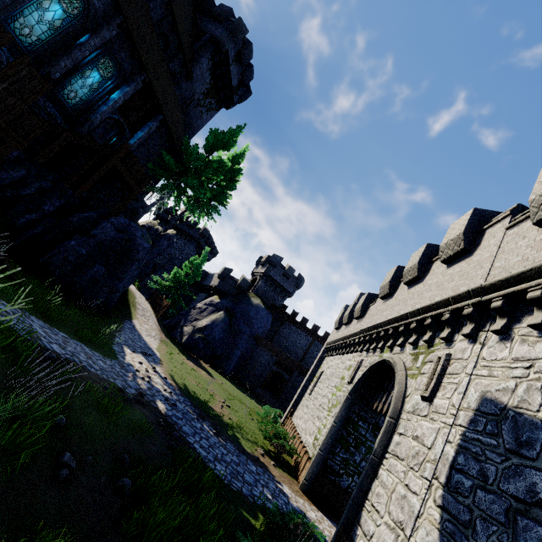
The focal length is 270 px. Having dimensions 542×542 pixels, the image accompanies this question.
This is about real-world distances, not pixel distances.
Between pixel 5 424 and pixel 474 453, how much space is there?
8.02 m

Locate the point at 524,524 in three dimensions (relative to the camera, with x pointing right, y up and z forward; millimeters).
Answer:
(3691, -3691, 3943)

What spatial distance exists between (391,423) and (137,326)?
67.3 ft

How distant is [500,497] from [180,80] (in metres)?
30.7

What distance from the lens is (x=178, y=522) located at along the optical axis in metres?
5.21

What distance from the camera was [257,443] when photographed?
14328 millimetres

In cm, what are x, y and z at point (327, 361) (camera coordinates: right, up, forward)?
(495, -793, 2383)

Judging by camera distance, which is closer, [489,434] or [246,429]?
[489,434]

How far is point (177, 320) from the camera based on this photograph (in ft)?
117

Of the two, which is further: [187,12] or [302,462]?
[187,12]

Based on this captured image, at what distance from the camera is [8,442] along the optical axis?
12.6 feet

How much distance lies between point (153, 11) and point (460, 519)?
2875 cm

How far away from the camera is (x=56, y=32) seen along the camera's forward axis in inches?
505

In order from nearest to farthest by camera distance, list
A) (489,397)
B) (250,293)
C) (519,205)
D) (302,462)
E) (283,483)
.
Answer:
(489,397)
(519,205)
(283,483)
(302,462)
(250,293)

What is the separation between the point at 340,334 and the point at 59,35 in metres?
24.7

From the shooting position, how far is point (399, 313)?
1223 cm

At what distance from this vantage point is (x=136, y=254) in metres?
18.5

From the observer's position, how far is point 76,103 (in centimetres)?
1520

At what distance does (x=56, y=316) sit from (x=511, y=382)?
14.1 metres

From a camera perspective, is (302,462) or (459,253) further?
(302,462)

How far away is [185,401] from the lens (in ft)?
42.8

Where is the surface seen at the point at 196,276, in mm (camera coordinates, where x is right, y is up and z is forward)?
(-9698, -720, 35469)

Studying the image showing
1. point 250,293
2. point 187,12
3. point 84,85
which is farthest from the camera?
point 250,293
